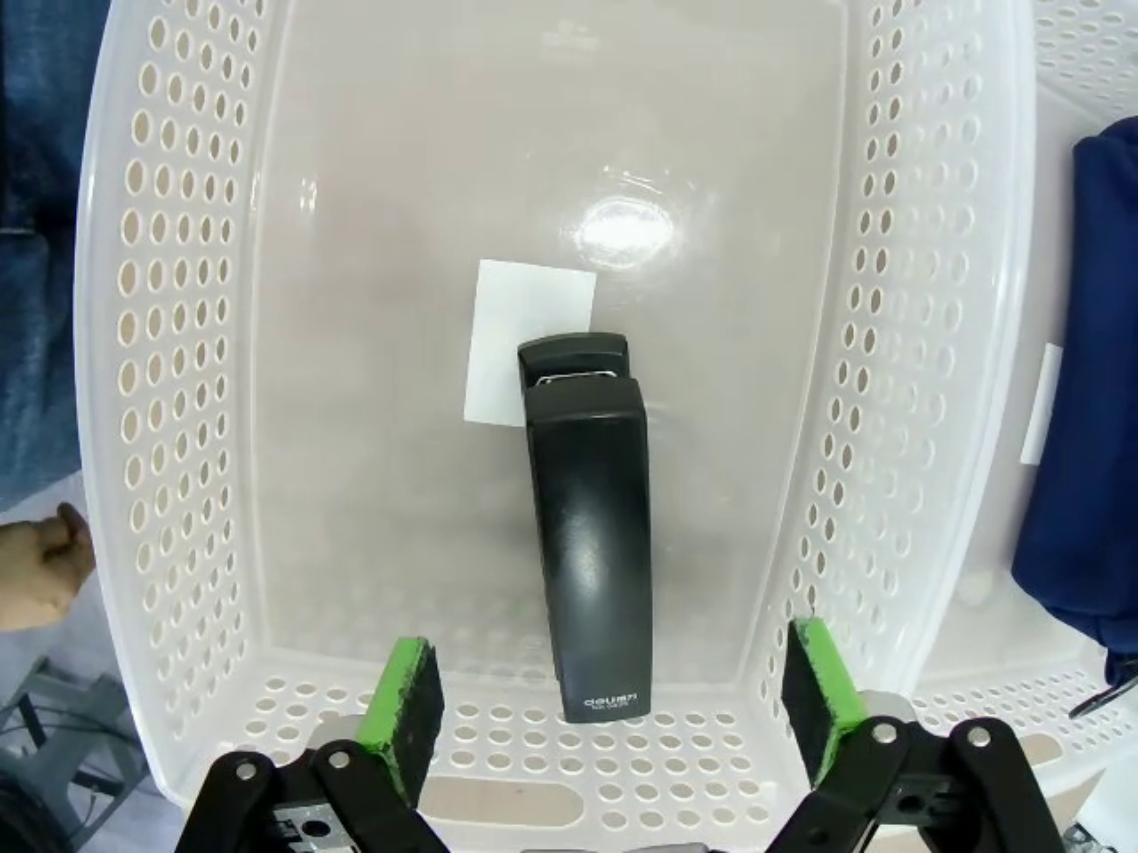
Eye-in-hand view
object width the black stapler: 2.7 centimetres
